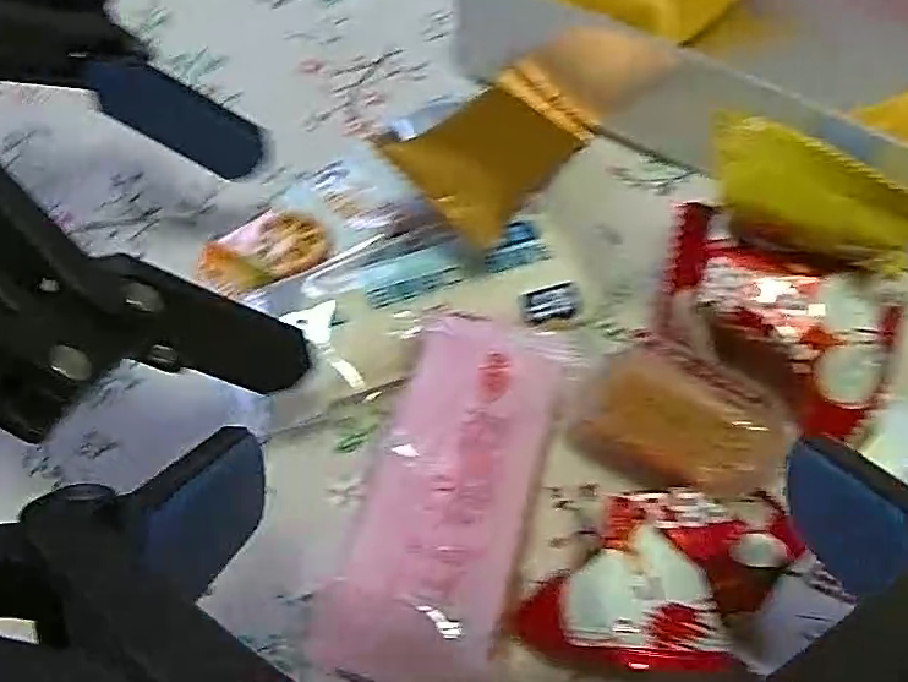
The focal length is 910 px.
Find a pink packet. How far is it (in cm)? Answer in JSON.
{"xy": [411, 611], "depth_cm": 17.6}
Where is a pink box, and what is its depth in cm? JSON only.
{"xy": [826, 42], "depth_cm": 37.1}
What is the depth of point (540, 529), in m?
0.216
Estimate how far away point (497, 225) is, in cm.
25.2
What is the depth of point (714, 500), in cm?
19.3
